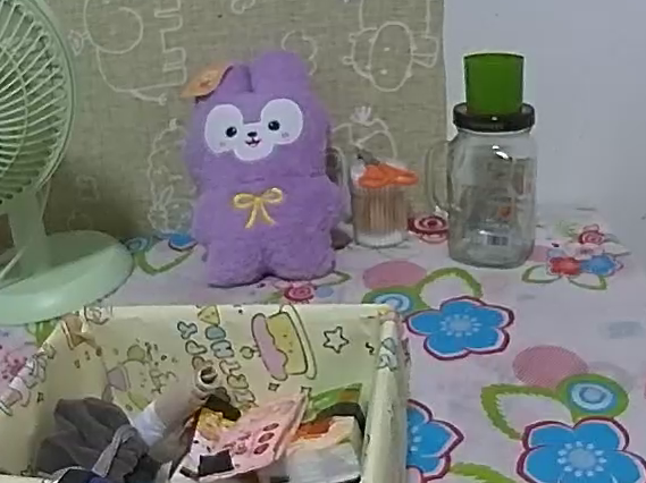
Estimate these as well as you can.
<question>Before I pick it up, is the purple plush toy wider than 73 millimetres? Reply YES or NO.</question>
<answer>YES</answer>
<question>The purple plush toy is how far from the camera? A rough figure will do. Say it as you would aloud.</question>
<answer>Five hundred ninety-eight millimetres</answer>
